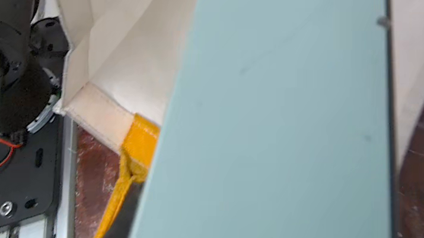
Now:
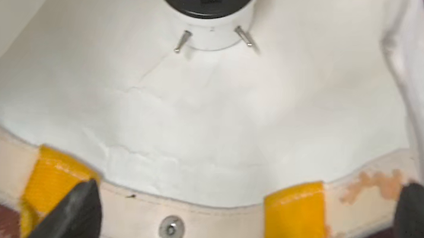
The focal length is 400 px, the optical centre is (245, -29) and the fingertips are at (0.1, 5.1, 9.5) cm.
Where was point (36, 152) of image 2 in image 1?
[132, 117]
